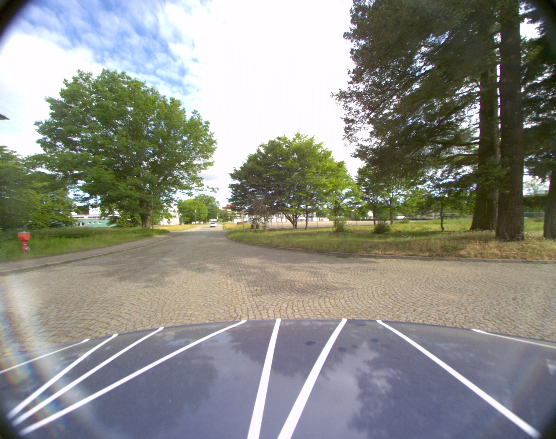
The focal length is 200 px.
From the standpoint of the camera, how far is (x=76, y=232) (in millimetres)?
26810

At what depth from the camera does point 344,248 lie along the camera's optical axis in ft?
32.4

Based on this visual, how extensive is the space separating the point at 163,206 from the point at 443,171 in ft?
92.9

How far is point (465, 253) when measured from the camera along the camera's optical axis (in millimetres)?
7708

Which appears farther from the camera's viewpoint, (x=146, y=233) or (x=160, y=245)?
(x=146, y=233)

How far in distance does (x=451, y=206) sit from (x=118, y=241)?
83.5 feet

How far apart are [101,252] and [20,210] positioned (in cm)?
2759

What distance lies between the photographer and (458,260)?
732cm

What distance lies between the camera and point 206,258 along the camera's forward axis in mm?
8958

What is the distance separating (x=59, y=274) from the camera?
700cm

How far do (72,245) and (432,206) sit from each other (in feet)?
80.9

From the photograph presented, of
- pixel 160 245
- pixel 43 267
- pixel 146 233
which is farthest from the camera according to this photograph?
pixel 146 233

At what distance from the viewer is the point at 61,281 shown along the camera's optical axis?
6.01 metres

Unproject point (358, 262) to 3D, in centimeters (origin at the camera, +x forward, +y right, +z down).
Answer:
(815, 330, 170)

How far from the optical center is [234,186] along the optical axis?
2398cm

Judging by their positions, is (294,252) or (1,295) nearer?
(1,295)

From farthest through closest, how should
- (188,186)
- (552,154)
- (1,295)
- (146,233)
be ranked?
(188,186)
(146,233)
(552,154)
(1,295)

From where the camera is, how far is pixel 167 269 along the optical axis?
6898mm

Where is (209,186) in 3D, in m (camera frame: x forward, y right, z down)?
(28.52, -10.10, -5.14)

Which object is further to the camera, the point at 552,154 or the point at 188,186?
the point at 188,186

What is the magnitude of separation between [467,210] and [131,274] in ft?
63.3

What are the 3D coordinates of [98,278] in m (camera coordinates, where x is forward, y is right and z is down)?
(6.09, -5.64, 1.77)

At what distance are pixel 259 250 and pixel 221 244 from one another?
4.39 m
